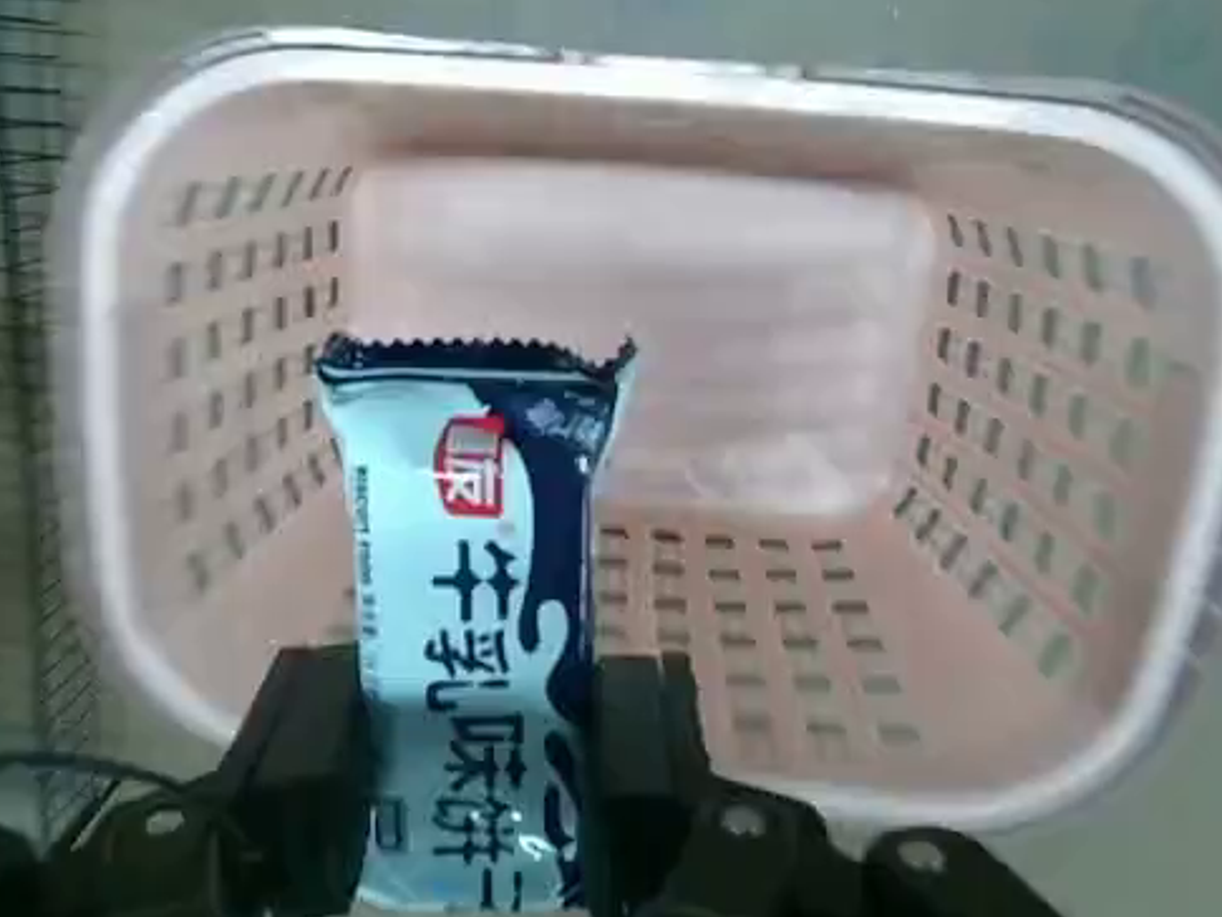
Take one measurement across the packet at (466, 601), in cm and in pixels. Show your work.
Real size: about 7.4 cm
Edge pixels: (458, 909), (474, 342)
Size in pixels = sqrt((474 - 458)^2 + (909 - 342)^2) = 567 px
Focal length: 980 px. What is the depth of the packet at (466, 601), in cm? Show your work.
Depth = focal length * real size / size in pixels = 980 * 7.4 / 567 = 12.8 cm
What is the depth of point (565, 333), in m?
0.406
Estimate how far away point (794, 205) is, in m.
0.386
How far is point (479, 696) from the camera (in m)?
0.124
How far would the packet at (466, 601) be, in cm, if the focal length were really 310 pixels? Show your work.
Depth = focal length * real size / size in pixels = 310 * 7.4 / 567 = 4.0 cm
